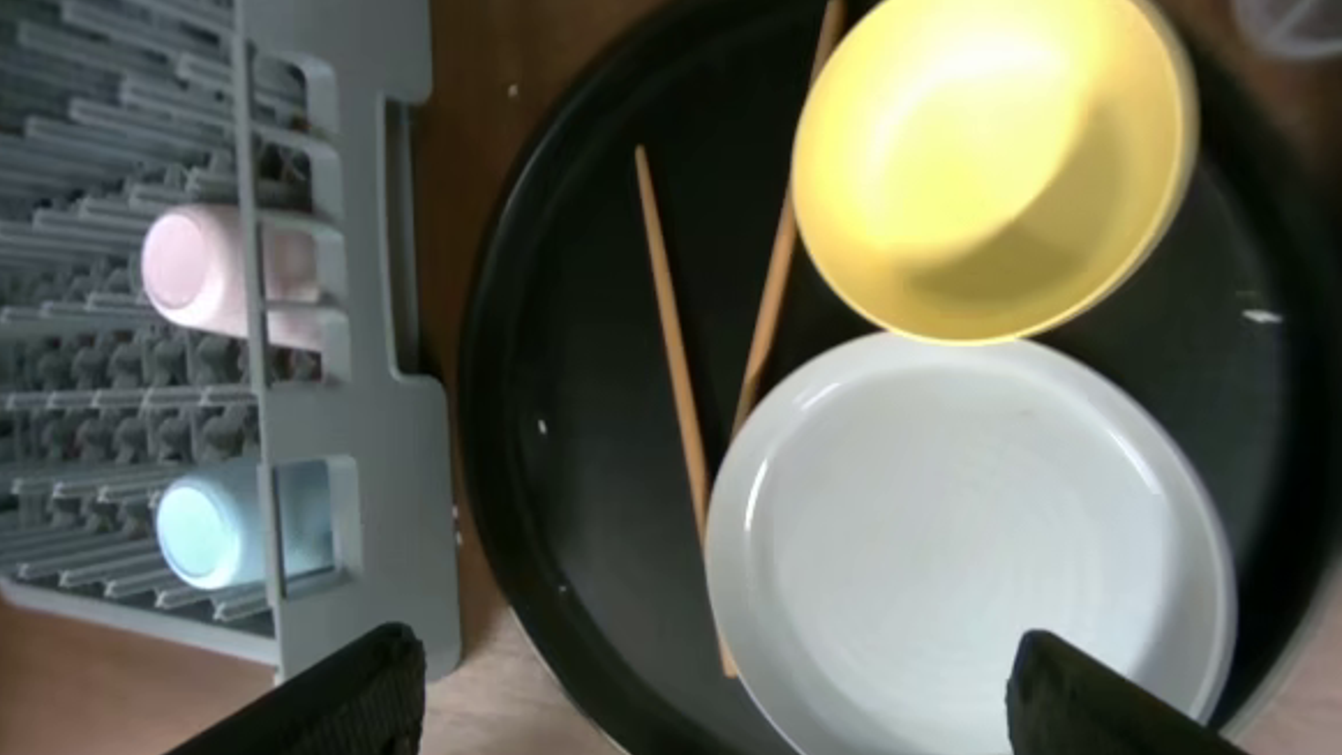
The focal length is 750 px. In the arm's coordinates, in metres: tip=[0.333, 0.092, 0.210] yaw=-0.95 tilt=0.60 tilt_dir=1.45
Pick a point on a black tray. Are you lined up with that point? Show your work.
Black tray: at (1234, 372)
Going straight down, the gripper lands at: (967, 466)
Offset right in the picture ≈ 0.084 m
Offset up in the picture ≈ 0.037 m
Picture right, in the arm's axes = (cos(yaw), sin(yaw)) = (cos(-0.95), sin(-0.95)) = (0.582, -0.813)
Picture up, in the arm's axes = (-sin(yaw), cos(yaw)) = (0.813, 0.582)
Move = offset right × picture right + offset up × picture up = 0.084 × (0.582, -0.813) + 0.037 × (0.813, 0.582) = (0.079, -0.047) m
Goal = tip + move = (0.333, 0.092) + (0.079, -0.047) = (0.412, 0.045) m
Length of the move = √(0.079² + (-0.047)²) = 0.092 m
Lined up (within 0.02 m)? 0.092 ≥ 0.02, so no
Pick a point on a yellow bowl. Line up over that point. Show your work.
Yellow bowl: at (998, 135)
Going straight down, the gripper lands at: (967, 466)
Offset right in the picture ≈ 0.010 m
Offset up in the picture ≈ 0.122 m
Picture right, in the arm's axes = (cos(yaw), sin(yaw)) = (cos(-0.95), sin(-0.95)) = (0.582, -0.813)
Picture up, in the arm's axes = (-sin(yaw), cos(yaw)) = (0.813, 0.582)
Move = offset right × picture right + offset up × picture up = 0.010 × (0.582, -0.813) + 0.122 × (0.813, 0.582) = (0.105, 0.063) m
Goal = tip + move = (0.333, 0.092) + (0.105, 0.063) = (0.438, 0.155) m
Length of the move = √(0.105² + 0.063²) = 0.122 m
Lined up to begin with (within 0.02 m)? 0.122 ≥ 0.02, so no
